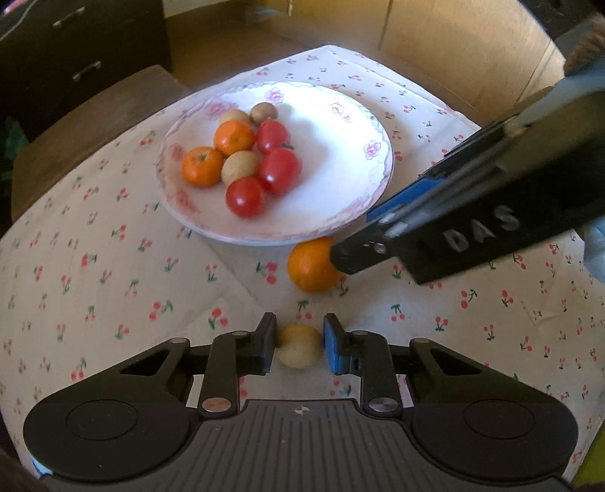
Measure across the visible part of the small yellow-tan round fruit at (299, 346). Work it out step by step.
Real size ≈ 2.5 cm
Edge pixels: (297, 369), (302, 323)
Apparent size = √((302 − 297)² + (369 − 323)²) = 46 px
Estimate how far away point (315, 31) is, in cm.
76.9
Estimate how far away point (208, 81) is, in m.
0.711
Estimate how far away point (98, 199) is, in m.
0.211
